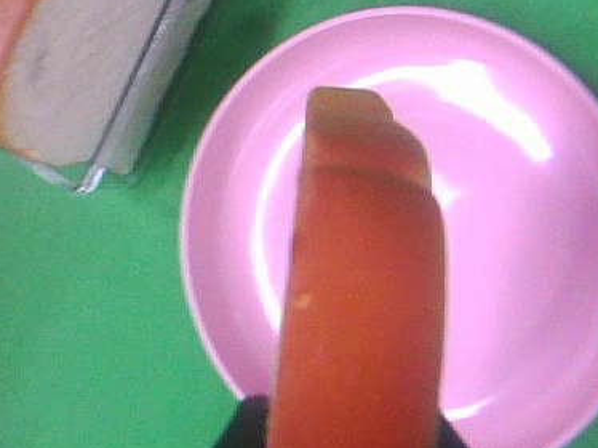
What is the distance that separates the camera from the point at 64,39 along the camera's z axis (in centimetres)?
32.1

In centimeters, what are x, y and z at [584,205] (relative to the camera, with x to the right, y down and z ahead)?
(11.7, -0.8, 32.6)

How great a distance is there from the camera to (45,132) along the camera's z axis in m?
0.339

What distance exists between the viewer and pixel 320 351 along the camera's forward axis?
3.19 inches

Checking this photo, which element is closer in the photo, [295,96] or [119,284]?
[295,96]

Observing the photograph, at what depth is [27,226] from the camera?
0.457 metres

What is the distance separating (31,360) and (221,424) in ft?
0.402

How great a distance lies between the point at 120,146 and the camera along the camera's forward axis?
0.394m

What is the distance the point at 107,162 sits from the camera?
38.8 centimetres

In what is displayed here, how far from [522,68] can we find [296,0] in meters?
0.124

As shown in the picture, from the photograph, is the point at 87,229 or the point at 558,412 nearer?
the point at 558,412

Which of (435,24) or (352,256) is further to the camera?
(435,24)

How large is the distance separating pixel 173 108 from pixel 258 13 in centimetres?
6.6

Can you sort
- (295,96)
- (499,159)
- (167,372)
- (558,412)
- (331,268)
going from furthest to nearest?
(167,372) → (295,96) → (499,159) → (558,412) → (331,268)

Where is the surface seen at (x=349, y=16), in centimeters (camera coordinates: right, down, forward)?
(2.2, -9.1, 35.6)

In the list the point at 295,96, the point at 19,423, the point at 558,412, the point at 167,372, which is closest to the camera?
the point at 558,412

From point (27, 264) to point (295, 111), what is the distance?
184 millimetres

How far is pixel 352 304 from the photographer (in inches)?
3.23

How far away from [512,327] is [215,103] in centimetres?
18.7

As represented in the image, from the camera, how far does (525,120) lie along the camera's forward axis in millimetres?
341

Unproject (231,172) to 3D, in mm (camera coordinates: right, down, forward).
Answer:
(-33, -25, 392)

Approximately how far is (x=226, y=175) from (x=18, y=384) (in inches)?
7.05

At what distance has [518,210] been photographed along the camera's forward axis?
342 mm
